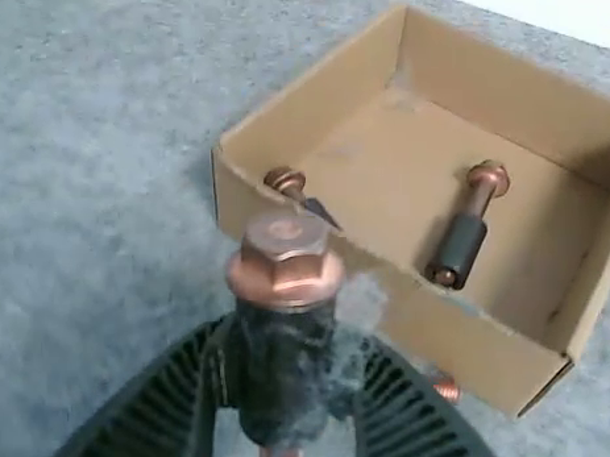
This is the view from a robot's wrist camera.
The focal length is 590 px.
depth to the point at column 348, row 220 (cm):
28
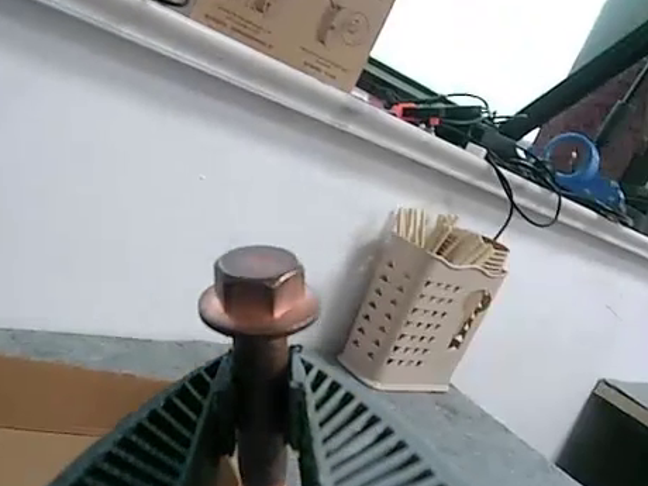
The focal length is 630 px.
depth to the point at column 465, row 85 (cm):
117
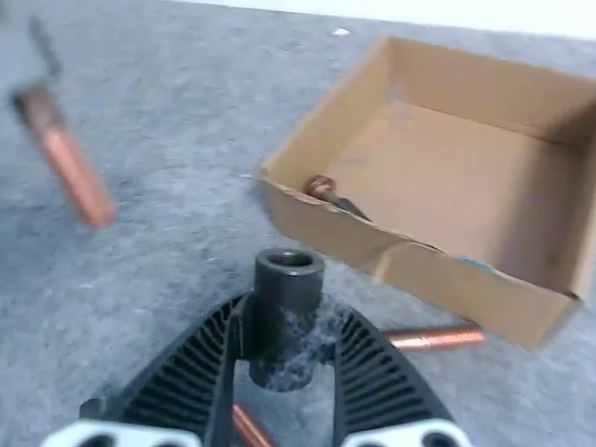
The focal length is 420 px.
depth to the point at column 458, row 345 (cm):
20
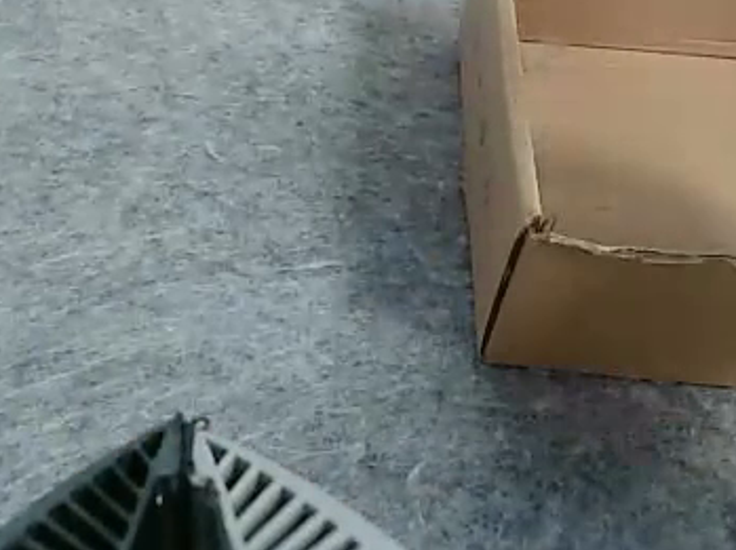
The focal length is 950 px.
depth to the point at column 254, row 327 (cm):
25
